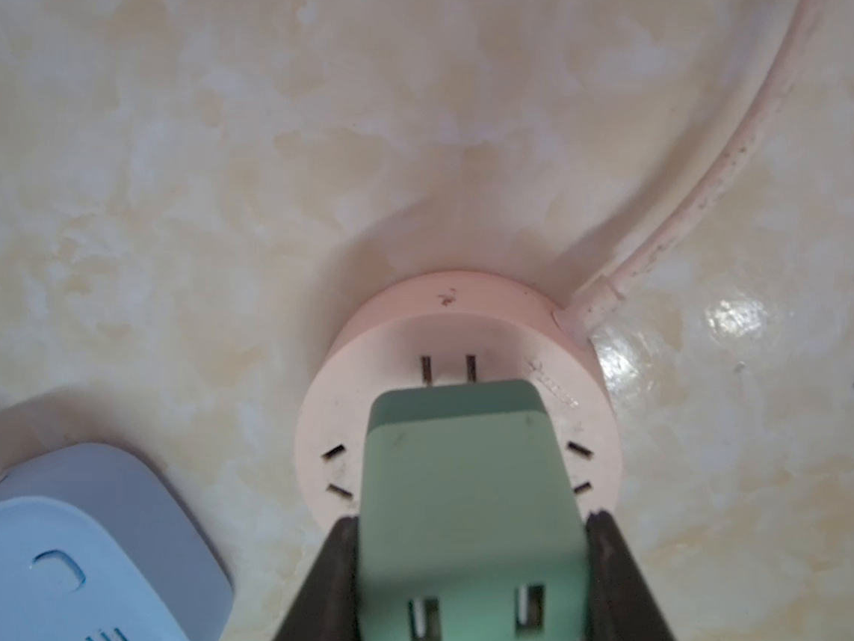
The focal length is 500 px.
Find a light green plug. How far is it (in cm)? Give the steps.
Position in the image: (471, 569)
Edge pixels: (358, 535), (581, 519)
Apparent size = √((581 - 358)² + (535 - 519)²) = 224 px
Actual size ≈ 3.9 cm
Depth = focal length · actual size / apparent size = 500 · 3.9 / 224 = 8.7 cm
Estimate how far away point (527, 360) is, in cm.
13.9
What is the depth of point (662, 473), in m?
0.183
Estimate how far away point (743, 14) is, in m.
0.136
